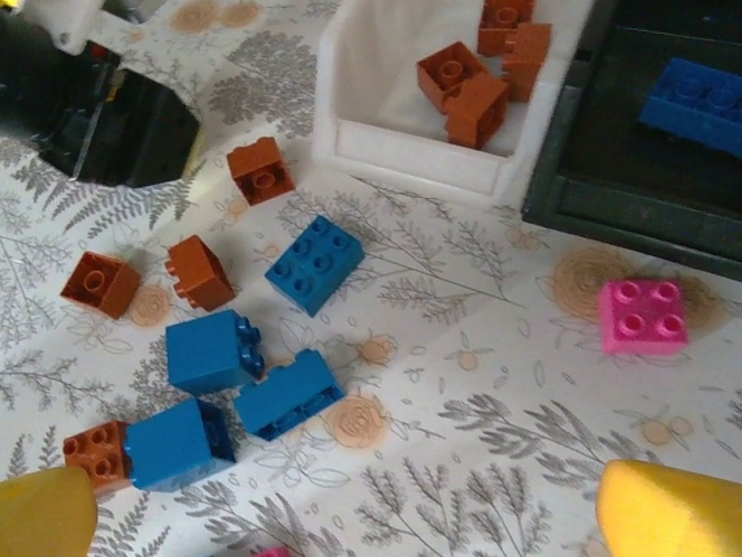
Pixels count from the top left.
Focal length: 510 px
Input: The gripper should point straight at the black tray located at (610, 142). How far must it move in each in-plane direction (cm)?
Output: right: 15.6, then up: 2.9
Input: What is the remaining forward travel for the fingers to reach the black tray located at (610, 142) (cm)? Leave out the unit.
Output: 23.0
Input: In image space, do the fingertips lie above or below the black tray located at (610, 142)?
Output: below
